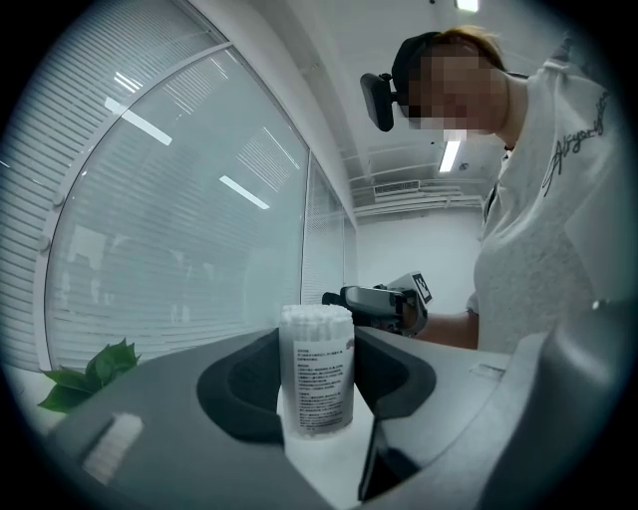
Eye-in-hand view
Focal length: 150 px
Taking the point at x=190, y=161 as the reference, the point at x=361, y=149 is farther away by 1726 millimeters.
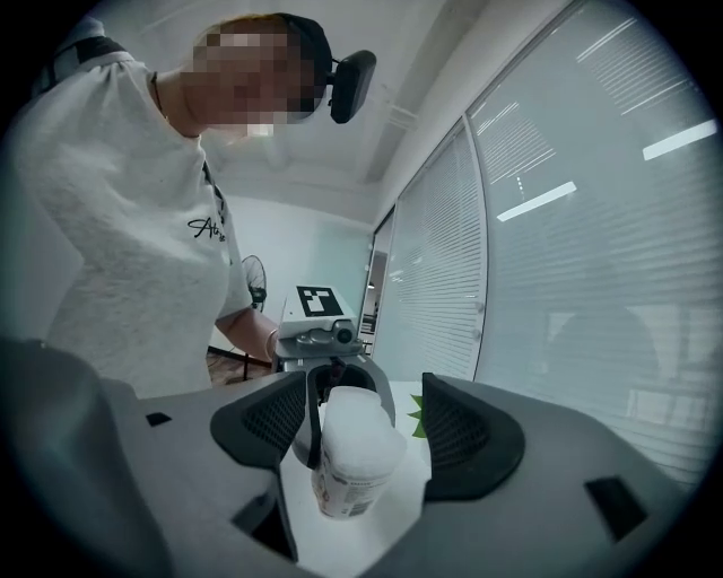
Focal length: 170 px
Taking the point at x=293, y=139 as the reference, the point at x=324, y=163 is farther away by 454 millimeters.
